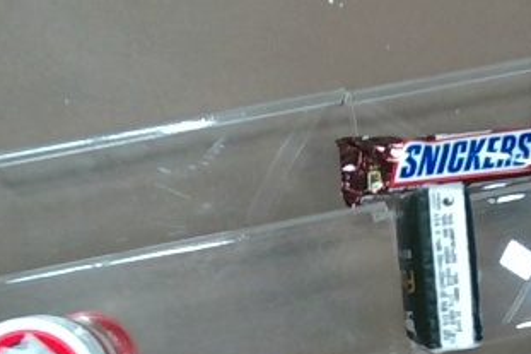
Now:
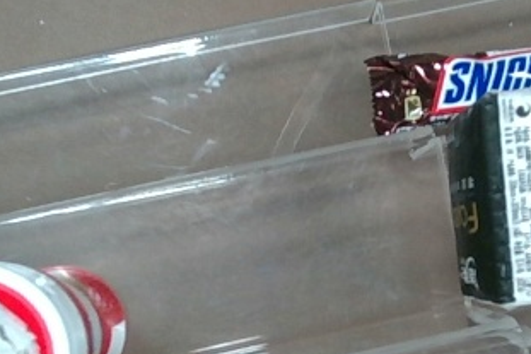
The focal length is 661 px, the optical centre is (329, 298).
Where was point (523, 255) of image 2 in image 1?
[448, 312]
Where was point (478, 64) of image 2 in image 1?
[428, 146]
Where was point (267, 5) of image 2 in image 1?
[255, 89]
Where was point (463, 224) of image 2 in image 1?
[405, 285]
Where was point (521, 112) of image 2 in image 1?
[446, 202]
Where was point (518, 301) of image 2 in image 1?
[443, 347]
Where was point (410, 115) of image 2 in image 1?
[372, 186]
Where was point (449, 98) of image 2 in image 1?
[404, 174]
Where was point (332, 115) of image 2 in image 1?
[309, 181]
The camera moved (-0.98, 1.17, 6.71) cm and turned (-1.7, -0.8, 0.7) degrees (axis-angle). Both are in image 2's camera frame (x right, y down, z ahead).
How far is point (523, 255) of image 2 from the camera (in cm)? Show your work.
Match in image 1: (448, 312)
Lens distortion: small
Without the rotation = (448, 312) rotated by (1.7, 0.8, -0.7) degrees = (458, 291)
Parallax in x = 458 − 523 = -65 px
Pixels from centre = 458 − 329 = 129 px
Depth = (focal length × move right − pixels from centre × move ahead) / parallax = (661 × (-0.98) − 129 × 6.71) / (-65) = (-647.78 − 865.59) / (-65) = -1513.37 / (-65) = 23.3 cm
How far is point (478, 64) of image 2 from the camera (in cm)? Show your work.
Match in image 1: (428, 146)
Lens distortion: small
Without the rotation = (428, 146) rotated by (1.7, 0.8, -0.7) degrees = (436, 124)
Parallax in y = 124 − 64 = 60 px
Pixels from centre = 124 − 298 = -174 px
Depth = (focal length × move down − pixels from centre × move ahead) / parallax = (661 × 1.17 − (-174) × 6.71) / 60 = (773.37 − (-1167.54)) / 60 = 1940.91 / 60 = 32.3 cm
